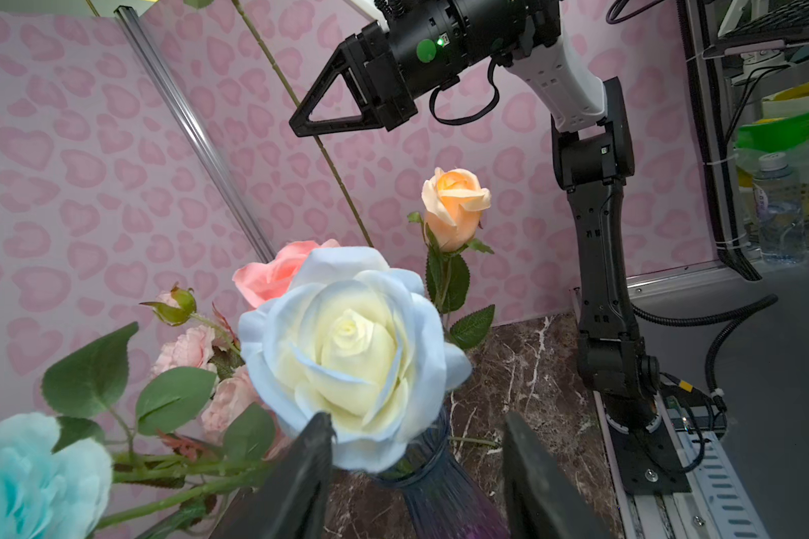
If the white rose located at (347, 352) were moved halfway toward the blue bloom located at (18, 492), would it then be left of the blue bloom located at (18, 492) in the camera's view?
No
Which way in the image should the green stem located at (231, 483) be dragged so it ends up nearer the vase located at (452, 511), left or right?
Right
After mirroring the image left-to-right, would the blue bloom located at (18, 492) sit to the left or right of the vase located at (452, 511)?
Right
